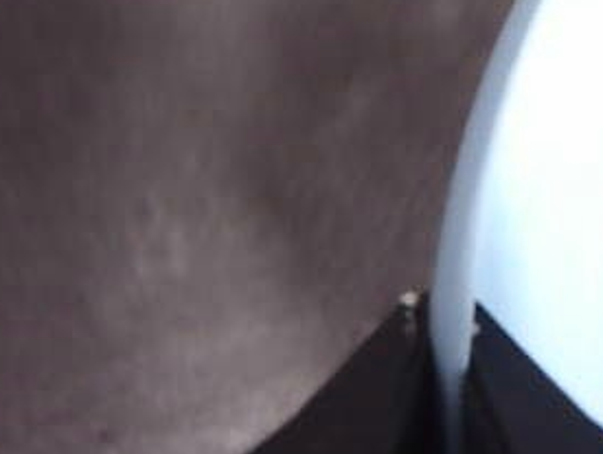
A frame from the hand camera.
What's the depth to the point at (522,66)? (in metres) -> 0.113 metres
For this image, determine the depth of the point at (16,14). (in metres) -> 0.263 metres
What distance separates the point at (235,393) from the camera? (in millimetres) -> 254 millimetres
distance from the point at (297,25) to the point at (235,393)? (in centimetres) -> 9.9 centimetres
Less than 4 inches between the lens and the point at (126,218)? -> No
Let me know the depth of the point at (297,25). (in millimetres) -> 273 millimetres
